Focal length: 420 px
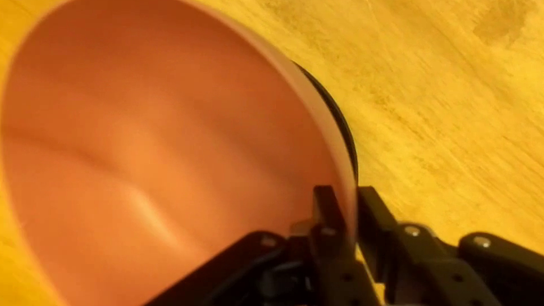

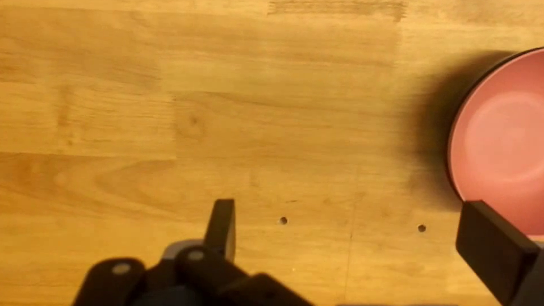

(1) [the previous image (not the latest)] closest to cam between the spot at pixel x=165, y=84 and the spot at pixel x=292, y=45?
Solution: spot at pixel x=165, y=84
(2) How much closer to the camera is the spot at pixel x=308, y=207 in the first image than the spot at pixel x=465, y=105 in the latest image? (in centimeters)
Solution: 19.2
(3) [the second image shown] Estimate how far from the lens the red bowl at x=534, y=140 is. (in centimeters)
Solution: 44.2
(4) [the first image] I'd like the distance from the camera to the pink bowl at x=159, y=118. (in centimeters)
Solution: 22.3
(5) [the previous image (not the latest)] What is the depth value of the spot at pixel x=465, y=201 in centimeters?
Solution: 33.2
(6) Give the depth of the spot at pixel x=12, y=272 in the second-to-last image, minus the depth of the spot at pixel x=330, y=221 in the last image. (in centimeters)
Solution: -10.3
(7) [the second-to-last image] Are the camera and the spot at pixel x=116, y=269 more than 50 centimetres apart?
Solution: Nope.
